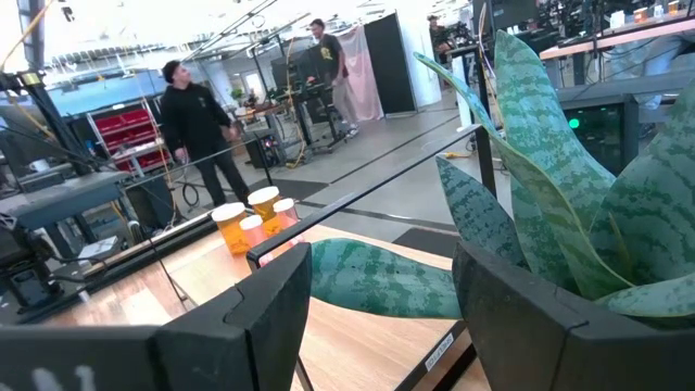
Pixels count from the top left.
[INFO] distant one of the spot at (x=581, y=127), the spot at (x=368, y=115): spot at (x=368, y=115)
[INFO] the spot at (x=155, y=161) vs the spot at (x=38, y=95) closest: spot at (x=38, y=95)
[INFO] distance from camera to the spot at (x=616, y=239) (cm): 14
